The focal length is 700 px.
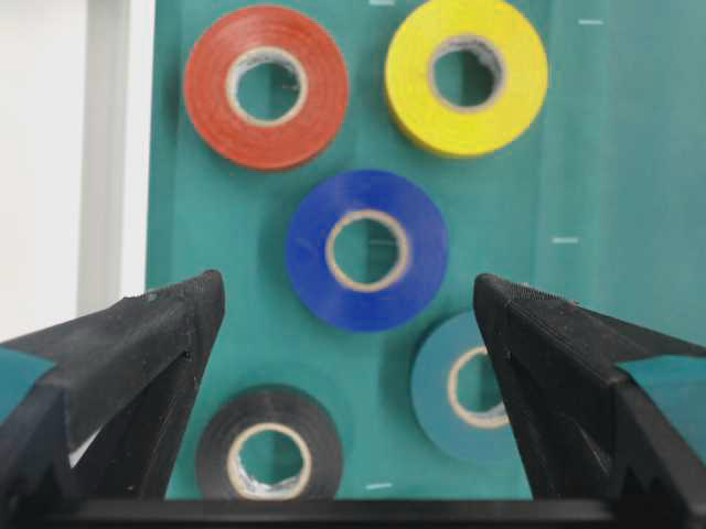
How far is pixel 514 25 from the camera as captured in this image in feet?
1.085

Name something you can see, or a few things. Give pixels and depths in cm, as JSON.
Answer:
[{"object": "black roll", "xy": [265, 459], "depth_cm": 34.1}, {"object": "tape", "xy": [368, 250], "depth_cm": 34.7}]

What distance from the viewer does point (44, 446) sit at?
8.8 centimetres

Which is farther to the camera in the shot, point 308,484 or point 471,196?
point 471,196

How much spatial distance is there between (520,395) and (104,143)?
273mm

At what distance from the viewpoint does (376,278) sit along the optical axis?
347 mm

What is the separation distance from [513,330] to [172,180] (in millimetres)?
241

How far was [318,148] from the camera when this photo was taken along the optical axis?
0.327 meters

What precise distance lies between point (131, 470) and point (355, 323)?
20.9 cm

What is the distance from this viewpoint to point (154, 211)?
0.343m

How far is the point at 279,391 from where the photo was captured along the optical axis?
12.88 inches

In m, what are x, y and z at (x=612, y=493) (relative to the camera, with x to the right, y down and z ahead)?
(0.038, 0.033, 0.099)

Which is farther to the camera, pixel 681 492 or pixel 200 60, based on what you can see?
pixel 200 60

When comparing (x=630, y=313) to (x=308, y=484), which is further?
(x=630, y=313)

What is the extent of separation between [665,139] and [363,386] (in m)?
0.197

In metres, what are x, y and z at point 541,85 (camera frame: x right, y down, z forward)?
(0.095, -0.083, 0.331)

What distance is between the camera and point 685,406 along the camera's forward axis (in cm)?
9.1

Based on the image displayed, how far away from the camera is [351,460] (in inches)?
13.59
